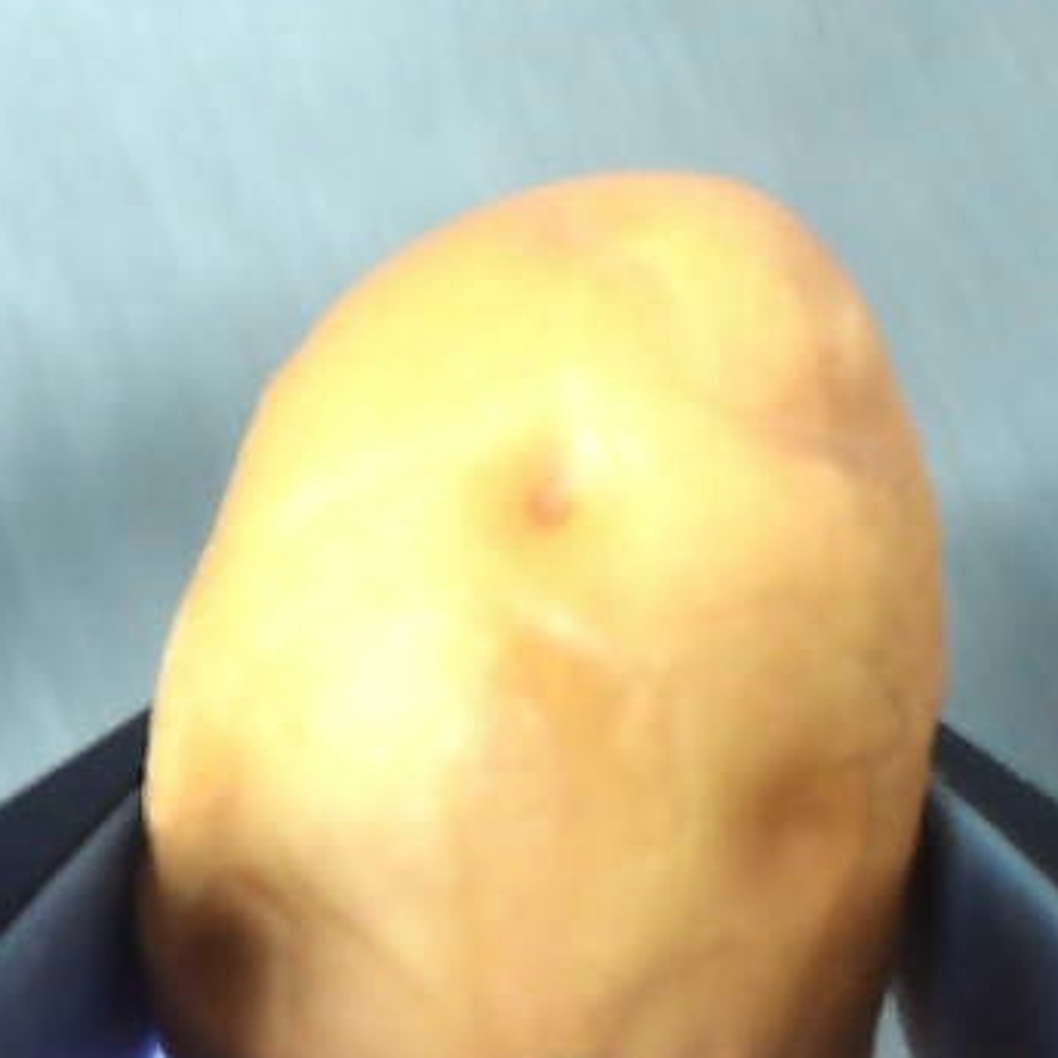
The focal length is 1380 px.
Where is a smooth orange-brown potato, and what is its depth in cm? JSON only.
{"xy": [555, 668], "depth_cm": 8.1}
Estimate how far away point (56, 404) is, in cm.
32.2
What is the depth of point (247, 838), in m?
0.085
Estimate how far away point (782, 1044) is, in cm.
8.4
